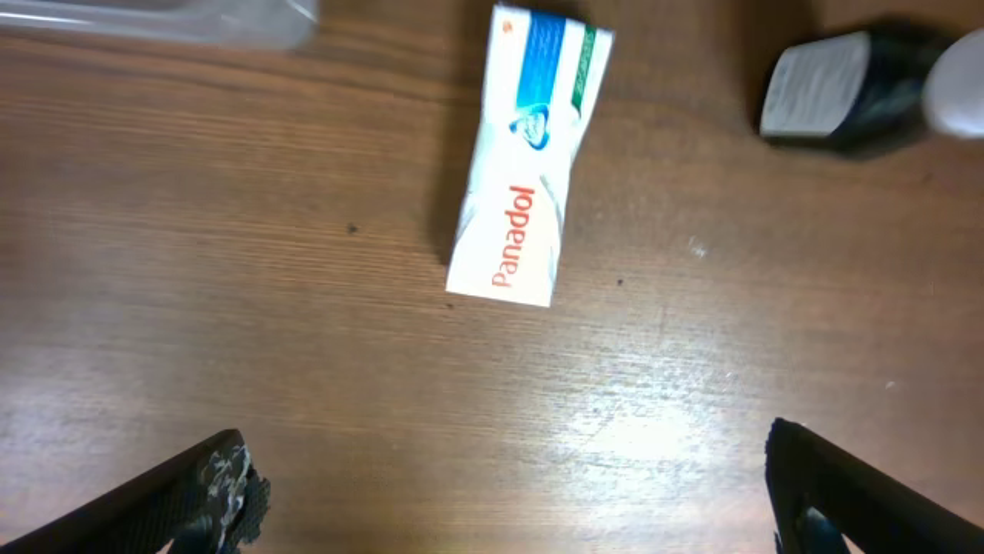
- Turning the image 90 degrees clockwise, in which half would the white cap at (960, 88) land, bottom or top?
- Bottom.
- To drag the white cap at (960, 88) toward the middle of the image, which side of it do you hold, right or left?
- Left.
